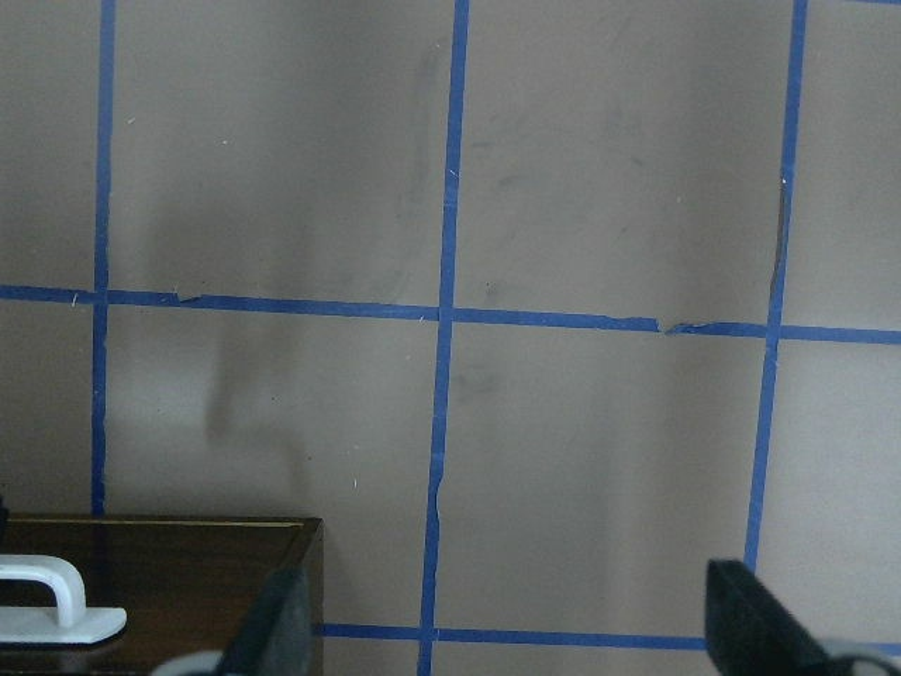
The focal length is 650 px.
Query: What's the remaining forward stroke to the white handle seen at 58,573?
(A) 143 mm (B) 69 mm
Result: (A) 143 mm
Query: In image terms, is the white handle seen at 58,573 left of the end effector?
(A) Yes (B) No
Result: (A) Yes
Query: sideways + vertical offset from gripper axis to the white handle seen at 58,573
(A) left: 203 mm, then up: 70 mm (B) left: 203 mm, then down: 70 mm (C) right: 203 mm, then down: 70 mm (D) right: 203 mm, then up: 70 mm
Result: (B) left: 203 mm, then down: 70 mm
